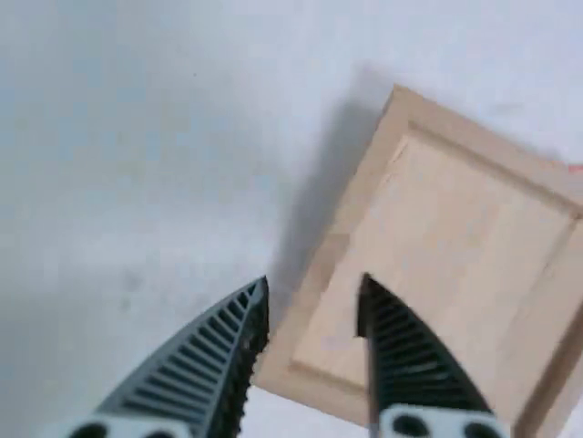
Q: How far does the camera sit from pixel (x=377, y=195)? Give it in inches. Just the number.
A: 6.7
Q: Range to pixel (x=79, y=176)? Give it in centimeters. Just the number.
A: 16.2
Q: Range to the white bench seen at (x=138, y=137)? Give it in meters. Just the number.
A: 0.162
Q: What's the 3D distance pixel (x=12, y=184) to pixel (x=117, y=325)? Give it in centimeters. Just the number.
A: 6.8
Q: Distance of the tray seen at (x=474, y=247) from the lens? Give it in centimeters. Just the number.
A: 17.4
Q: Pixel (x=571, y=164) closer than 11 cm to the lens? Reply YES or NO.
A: NO
